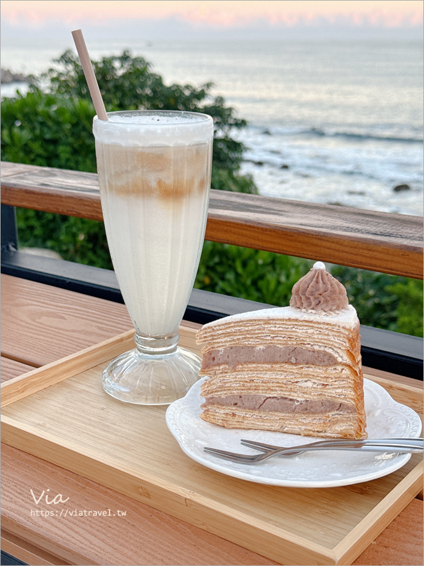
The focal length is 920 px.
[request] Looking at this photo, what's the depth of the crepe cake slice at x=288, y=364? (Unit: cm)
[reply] approximately 56.4 cm
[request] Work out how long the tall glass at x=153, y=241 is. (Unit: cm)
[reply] approximately 19.6 cm
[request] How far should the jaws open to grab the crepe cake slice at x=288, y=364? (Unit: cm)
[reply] approximately 8.2 cm
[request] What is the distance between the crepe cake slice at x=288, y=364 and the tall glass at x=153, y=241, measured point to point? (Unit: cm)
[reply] approximately 12.4 cm
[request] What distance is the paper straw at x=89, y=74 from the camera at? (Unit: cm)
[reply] approximately 58.7 cm
